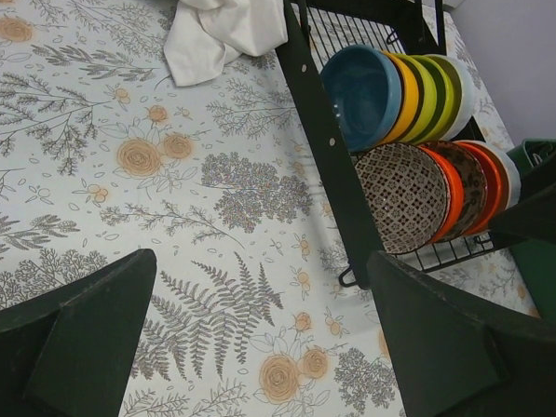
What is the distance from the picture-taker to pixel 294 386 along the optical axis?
12.82 inches

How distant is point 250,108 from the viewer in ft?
1.40

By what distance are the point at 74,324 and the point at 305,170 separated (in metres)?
0.36

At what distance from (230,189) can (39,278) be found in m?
0.18

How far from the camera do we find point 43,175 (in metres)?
0.29

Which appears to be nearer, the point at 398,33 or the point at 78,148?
the point at 78,148

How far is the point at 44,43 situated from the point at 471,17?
86.1cm

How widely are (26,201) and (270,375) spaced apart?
0.810ft

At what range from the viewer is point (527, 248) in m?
0.56

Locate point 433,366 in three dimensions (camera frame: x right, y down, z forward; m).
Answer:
(0.040, 0.041, 0.095)

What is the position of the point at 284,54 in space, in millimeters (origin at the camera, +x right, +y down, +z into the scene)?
(8, -182, 434)

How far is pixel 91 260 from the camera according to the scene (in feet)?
0.93

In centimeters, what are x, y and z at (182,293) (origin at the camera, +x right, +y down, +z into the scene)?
(-8.2, 7.3, 30.7)

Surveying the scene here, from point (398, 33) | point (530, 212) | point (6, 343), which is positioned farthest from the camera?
point (398, 33)

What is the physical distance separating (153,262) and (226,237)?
199mm

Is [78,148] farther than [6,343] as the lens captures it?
Yes

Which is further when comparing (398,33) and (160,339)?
(398,33)

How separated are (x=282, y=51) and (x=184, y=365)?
35.6 cm

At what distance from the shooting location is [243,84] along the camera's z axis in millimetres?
435

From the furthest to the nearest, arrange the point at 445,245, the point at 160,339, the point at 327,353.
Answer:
the point at 445,245, the point at 327,353, the point at 160,339

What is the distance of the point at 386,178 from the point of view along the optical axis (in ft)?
1.28

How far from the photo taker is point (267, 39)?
1.413 ft

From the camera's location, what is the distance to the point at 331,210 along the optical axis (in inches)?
16.82
